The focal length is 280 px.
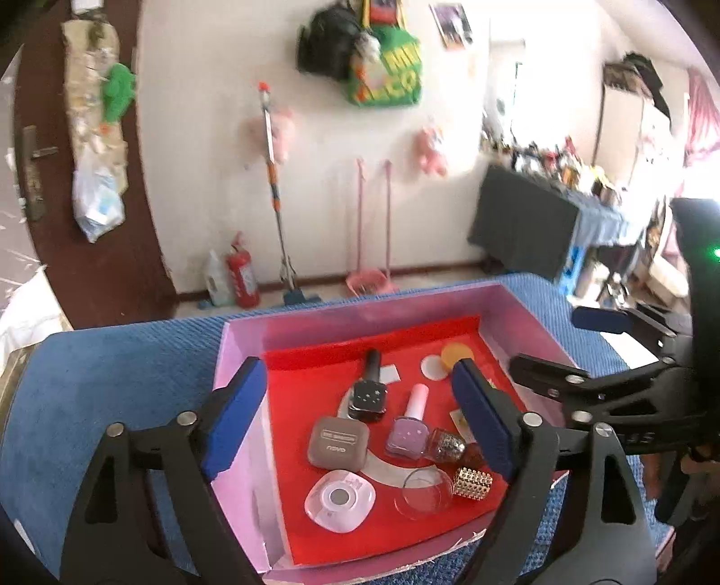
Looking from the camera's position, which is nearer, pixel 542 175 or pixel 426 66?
pixel 426 66

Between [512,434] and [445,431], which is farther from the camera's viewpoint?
[445,431]

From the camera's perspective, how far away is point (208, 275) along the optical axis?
1264 mm

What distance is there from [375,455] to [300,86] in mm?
1264

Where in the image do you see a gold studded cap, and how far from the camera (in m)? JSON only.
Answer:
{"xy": [473, 483], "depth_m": 0.162}

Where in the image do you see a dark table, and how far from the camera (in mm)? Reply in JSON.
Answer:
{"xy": [522, 225], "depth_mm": 1194}

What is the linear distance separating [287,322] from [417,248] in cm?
141.4

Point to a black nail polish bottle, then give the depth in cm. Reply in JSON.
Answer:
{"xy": [370, 396], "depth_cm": 23.6}

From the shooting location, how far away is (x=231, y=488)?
0.142 m

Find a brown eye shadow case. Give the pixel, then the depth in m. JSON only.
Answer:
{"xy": [339, 441], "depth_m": 0.201}

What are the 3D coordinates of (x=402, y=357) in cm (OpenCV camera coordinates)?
(5.0, 7.6, 29.4)

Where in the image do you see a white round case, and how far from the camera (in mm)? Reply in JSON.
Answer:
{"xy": [340, 500], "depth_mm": 154}

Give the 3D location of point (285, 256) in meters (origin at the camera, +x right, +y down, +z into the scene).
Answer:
(-0.328, -0.140, 1.226)

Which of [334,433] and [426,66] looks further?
[426,66]

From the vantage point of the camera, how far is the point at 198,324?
0.323 metres

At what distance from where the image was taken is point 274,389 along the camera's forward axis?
0.255m

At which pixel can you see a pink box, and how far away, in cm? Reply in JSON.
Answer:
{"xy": [243, 468], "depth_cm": 17.6}

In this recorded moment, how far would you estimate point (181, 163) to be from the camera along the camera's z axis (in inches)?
38.78

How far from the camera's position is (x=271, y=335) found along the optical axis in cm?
25.8

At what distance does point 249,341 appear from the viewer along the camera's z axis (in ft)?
0.838

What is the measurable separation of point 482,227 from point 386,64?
1.060 m

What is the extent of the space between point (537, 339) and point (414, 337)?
14.1cm

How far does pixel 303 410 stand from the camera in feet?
0.788
